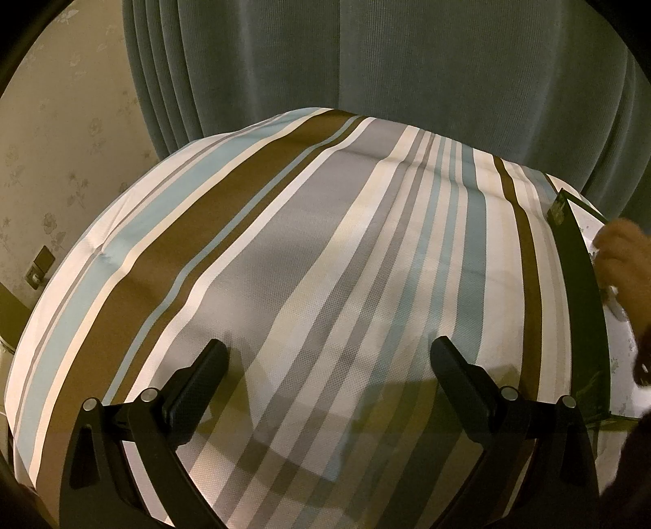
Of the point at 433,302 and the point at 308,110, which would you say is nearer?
the point at 433,302

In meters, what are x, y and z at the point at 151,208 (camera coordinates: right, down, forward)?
(-0.160, -0.055, 0.177)

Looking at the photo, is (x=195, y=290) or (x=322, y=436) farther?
(x=195, y=290)

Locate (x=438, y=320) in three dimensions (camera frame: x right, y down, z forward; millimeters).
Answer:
(58, 27, 121)

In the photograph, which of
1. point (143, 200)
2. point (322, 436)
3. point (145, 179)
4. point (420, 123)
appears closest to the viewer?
point (322, 436)

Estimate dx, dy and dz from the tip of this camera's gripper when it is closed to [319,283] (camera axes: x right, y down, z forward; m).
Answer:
(-0.005, -0.027, 0.004)

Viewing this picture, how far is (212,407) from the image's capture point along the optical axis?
95 mm

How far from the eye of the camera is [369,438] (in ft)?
0.292

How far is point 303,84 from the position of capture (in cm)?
48.8

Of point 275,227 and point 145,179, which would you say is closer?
point 275,227

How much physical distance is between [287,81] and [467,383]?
2.190ft

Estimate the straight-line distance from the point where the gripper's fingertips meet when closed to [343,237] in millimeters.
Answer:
60

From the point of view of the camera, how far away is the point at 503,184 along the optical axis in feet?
0.738

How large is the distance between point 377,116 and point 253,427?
2.043 ft

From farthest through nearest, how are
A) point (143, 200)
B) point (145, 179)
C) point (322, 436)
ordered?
point (145, 179)
point (143, 200)
point (322, 436)

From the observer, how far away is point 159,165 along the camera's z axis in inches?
8.78

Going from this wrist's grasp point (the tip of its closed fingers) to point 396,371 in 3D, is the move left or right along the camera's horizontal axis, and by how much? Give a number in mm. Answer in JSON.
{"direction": "right", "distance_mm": 32}

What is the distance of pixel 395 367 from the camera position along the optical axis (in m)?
0.108

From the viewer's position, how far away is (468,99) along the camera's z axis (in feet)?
1.234

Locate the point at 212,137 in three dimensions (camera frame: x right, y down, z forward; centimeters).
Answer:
(-14.9, -16.9, 26.2)

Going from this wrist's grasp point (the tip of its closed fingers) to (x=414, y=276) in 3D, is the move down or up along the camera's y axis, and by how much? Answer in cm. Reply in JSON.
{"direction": "up", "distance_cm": 3.1}

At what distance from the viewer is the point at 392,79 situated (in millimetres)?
419

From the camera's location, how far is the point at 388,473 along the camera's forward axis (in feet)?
0.257

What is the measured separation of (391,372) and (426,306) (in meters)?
0.041

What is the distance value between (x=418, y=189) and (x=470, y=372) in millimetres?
152

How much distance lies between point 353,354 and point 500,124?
575 millimetres

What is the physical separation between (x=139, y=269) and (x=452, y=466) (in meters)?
0.221
